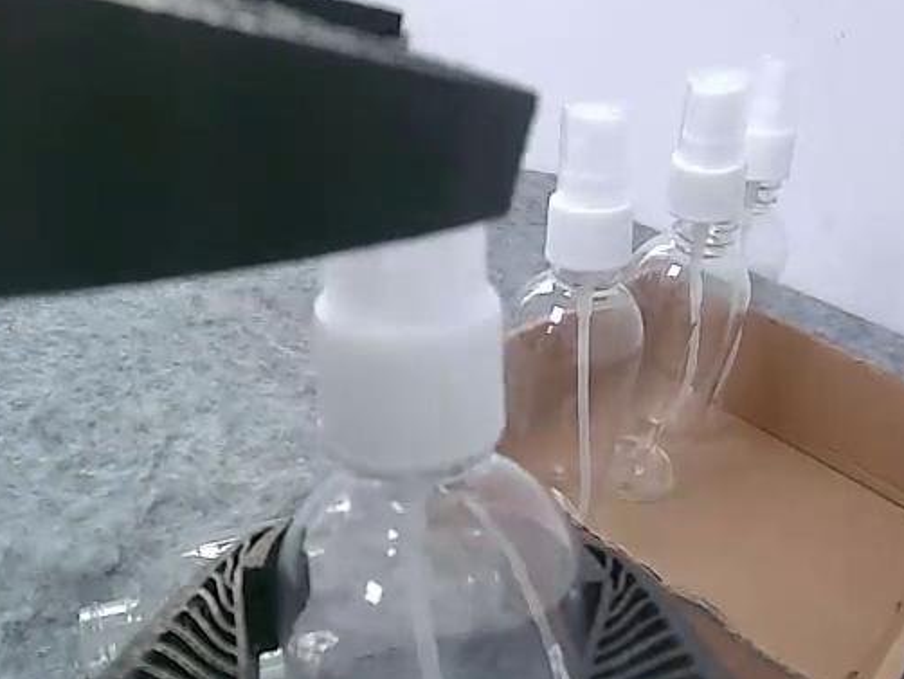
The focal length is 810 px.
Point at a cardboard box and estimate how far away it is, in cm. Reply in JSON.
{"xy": [825, 517], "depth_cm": 31.3}
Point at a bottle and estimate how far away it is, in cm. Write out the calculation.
Location: (577, 325)
Edges: (520, 296), (641, 323)
Size in pixels = sqrt((641 - 520)**2 + (323 - 296)**2) = 124 px
Physical size ~ 3.6 cm
Distance from the camera = focal length * physical size / size in pixels = 810 * 3.6 / 124 = 23.5 cm
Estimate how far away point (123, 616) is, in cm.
24.0
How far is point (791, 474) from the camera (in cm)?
33.2
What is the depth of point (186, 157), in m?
0.049
